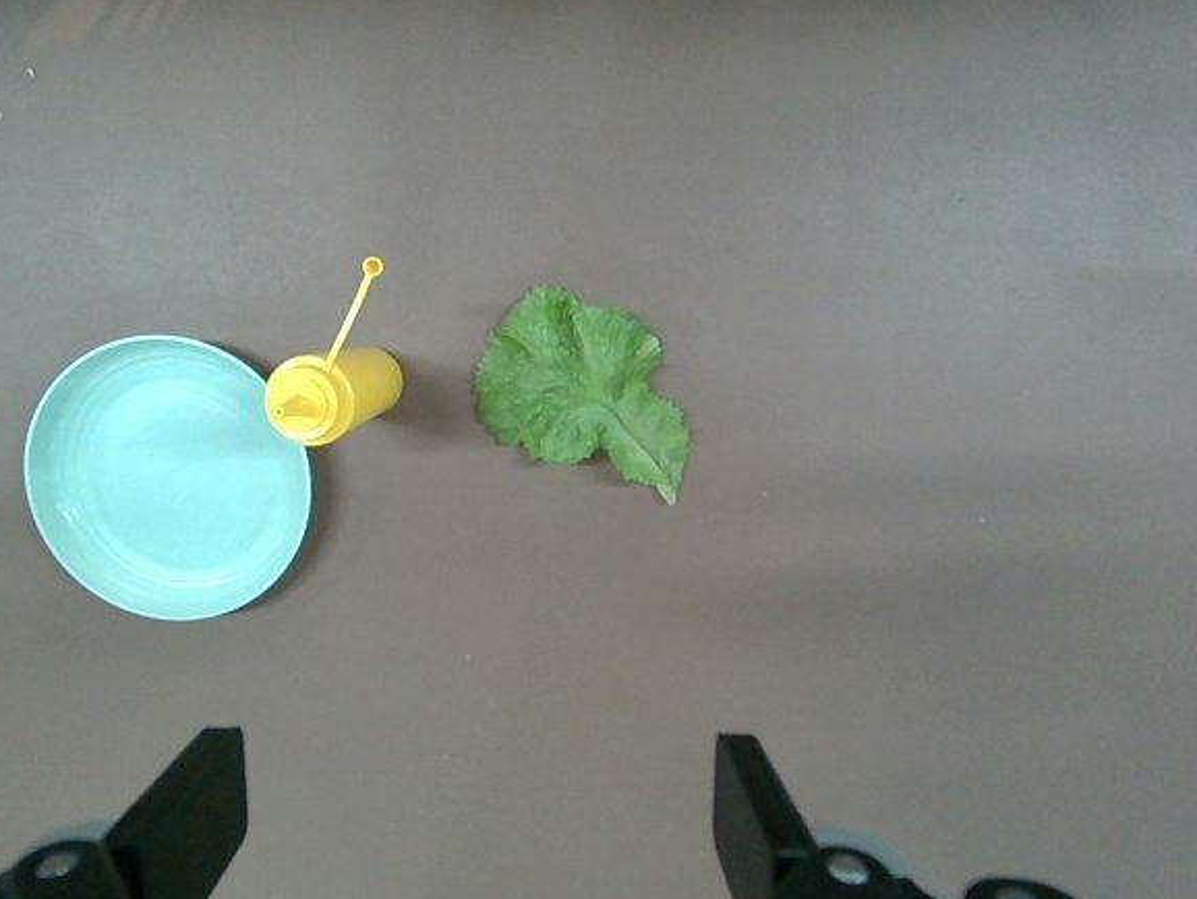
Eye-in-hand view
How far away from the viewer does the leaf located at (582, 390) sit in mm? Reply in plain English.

In this image, the depth of the leaf located at (582, 390) is roughly 545mm.

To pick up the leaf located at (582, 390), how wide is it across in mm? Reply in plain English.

The leaf located at (582, 390) has a width of 146mm.

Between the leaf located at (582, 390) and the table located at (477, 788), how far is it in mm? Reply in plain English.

The straight-line distance between the table located at (477, 788) and the leaf located at (582, 390) is 311mm.

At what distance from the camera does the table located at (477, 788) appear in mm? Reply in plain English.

From the viewpoint of this photo, the table located at (477, 788) is 605mm away.

